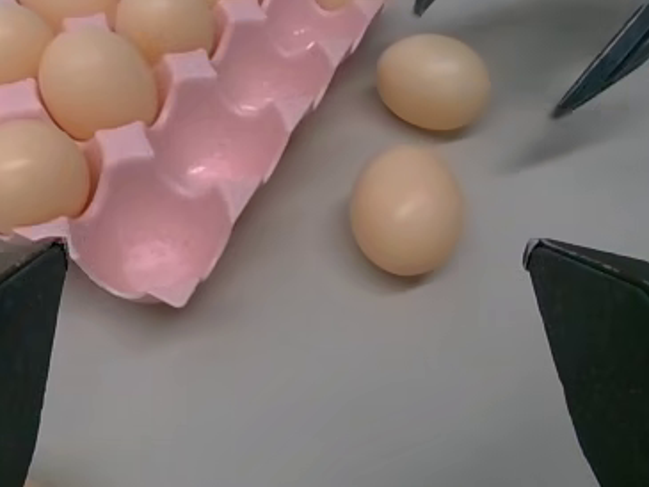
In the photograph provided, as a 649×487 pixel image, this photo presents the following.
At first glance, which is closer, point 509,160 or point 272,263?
point 272,263

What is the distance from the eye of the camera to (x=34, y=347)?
0.275ft

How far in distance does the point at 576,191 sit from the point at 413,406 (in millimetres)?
128

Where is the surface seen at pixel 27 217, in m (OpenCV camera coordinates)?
(-0.089, -0.008, 0.200)

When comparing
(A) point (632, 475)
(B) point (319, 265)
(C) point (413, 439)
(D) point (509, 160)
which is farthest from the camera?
(D) point (509, 160)

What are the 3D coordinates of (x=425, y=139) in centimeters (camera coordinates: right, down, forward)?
(4.2, -4.4, 30.4)

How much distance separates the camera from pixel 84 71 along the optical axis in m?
0.23

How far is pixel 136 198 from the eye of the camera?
0.739 feet

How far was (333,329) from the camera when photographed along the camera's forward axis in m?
0.23

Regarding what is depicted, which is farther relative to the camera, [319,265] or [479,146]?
[479,146]

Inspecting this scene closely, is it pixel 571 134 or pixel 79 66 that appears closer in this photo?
pixel 79 66

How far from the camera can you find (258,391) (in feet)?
0.70

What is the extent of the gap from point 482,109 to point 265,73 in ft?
0.30

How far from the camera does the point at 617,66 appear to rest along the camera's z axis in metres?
0.28

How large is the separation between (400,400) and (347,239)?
6.5 cm

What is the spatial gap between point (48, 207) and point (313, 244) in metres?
0.10

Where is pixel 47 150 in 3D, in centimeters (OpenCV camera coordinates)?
(-8.5, -2.9, 20.5)

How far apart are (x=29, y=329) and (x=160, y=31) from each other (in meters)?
0.19

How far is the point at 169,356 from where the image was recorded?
0.21m

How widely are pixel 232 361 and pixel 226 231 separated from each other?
1.60 inches

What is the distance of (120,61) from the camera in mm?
232

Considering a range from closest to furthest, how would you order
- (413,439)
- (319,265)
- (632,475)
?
(632,475), (413,439), (319,265)

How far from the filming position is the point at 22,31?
233mm
